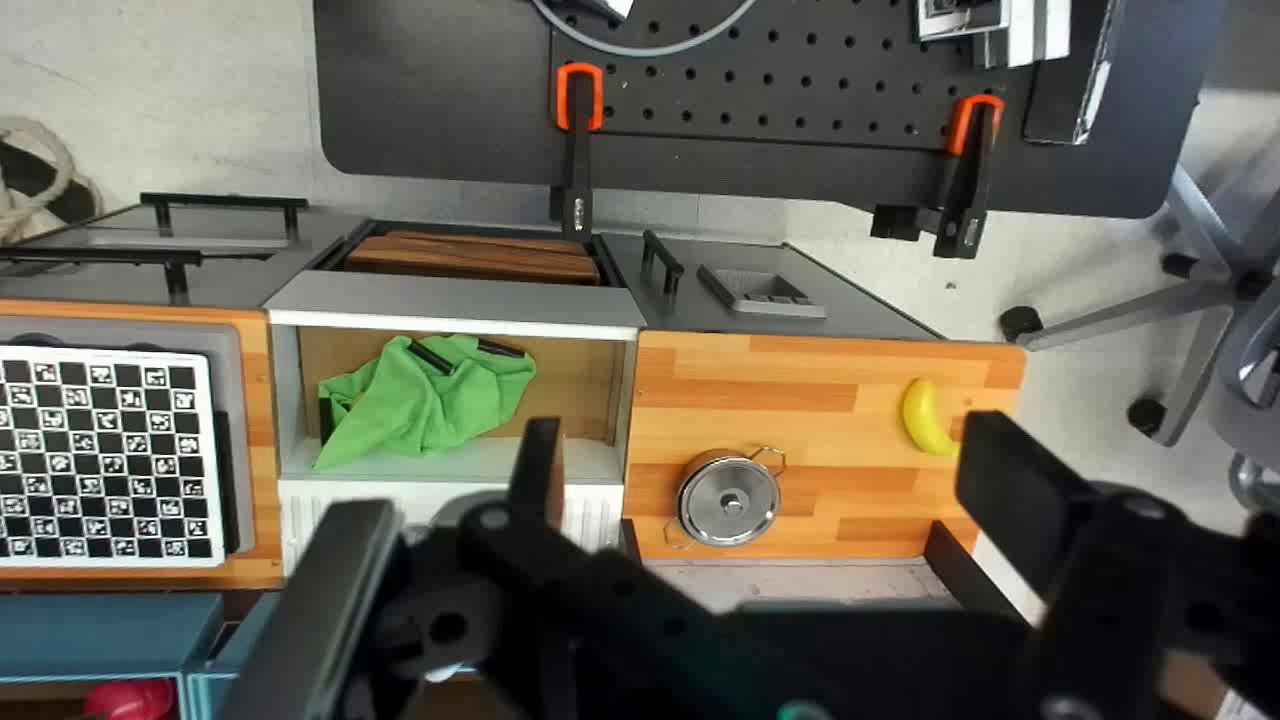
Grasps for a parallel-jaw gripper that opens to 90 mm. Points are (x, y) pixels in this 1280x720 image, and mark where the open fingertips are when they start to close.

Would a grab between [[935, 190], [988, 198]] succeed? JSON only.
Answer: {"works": true}

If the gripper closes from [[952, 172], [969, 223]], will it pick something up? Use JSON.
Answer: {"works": false, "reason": "too_narrow"}

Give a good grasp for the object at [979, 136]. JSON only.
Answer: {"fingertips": [[917, 205], [999, 209]]}

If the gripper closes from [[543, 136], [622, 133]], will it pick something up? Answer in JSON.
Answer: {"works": true}

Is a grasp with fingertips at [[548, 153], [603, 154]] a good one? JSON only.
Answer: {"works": true}

